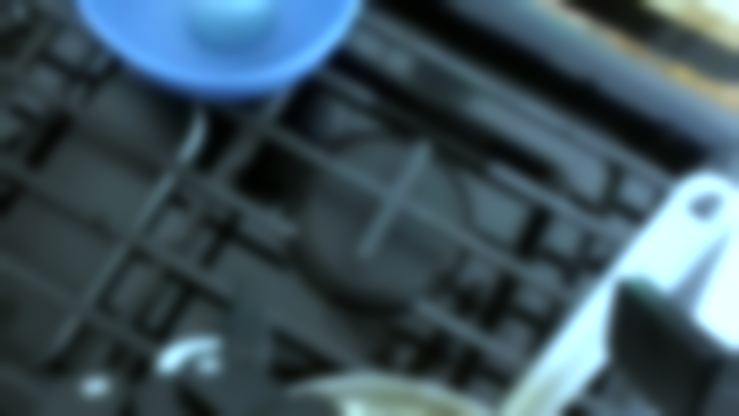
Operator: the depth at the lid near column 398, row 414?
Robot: roughly 269 millimetres
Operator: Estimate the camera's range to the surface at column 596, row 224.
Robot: roughly 407 millimetres
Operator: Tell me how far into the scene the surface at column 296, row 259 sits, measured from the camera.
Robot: roughly 407 millimetres
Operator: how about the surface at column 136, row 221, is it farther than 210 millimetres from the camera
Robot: yep
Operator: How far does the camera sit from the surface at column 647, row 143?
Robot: roughly 472 millimetres
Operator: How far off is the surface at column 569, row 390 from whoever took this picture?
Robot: roughly 290 millimetres
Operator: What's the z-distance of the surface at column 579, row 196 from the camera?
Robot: roughly 455 millimetres
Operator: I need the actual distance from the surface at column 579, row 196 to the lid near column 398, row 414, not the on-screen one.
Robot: roughly 248 millimetres
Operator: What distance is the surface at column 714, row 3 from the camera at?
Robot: roughly 622 millimetres
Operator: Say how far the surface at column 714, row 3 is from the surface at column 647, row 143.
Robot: roughly 239 millimetres
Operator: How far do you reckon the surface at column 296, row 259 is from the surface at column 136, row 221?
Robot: roughly 104 millimetres
